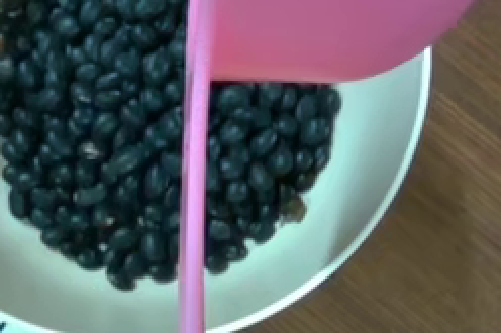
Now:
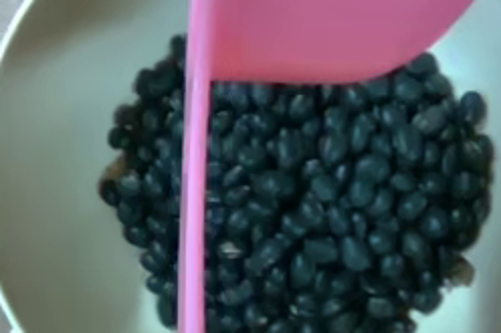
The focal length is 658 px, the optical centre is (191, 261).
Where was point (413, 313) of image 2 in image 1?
[247, 241]
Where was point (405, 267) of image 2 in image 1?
[248, 196]
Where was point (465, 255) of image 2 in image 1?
[301, 195]
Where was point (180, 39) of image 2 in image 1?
out of view
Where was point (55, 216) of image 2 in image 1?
out of view
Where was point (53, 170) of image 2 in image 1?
out of view
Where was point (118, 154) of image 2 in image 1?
out of view
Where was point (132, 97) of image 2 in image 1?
out of view
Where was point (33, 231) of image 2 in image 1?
out of view
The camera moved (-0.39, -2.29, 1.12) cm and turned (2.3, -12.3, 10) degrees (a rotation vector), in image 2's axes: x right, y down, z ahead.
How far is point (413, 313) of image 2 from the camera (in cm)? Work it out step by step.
In image 1: (247, 241)
Lens distortion: small
Corrected for the turn = (247, 241) rotated by (-2.3, 12.3, -10) degrees = (391, 245)
Shift in y = 245 − 313 = -68 px
Pixels from centre = 245 − 261 = -16 px
Depth = (focal length × move down − pixels from centre × move ahead) ÷ shift = (658 × (-2.29) − (-16) × 1.12) ÷ (-68) = (-1506.82 − (-17.92)) ÷ (-68) = -1488.9 ÷ (-68) = 21.9 cm
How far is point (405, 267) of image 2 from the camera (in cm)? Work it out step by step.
In image 1: (248, 196)
Lens distortion: small
Corrected for the turn = (248, 196) rotated by (-2.3, 12.3, -10) degrees = (384, 199)
Shift in y = 199 − 267 = -68 px
Pixels from centre = 199 − 261 = -62 px
Depth = (focal length × move down − pixels from centre × move ahead) ÷ shift = (658 × (-2.29) − (-62) × 1.12) ÷ (-68) = (-1506.82 − (-69.44)) ÷ (-68) = -1437.38 ÷ (-68) = 21.1 cm
